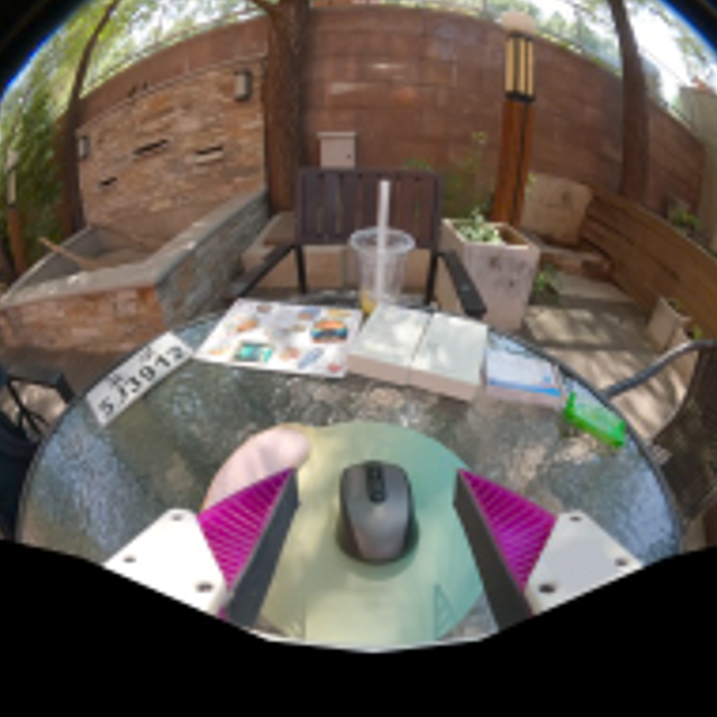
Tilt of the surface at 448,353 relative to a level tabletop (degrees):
2
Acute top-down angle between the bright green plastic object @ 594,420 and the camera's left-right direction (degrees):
38
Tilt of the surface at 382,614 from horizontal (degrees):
1
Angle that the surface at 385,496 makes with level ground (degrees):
13
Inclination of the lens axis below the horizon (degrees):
40
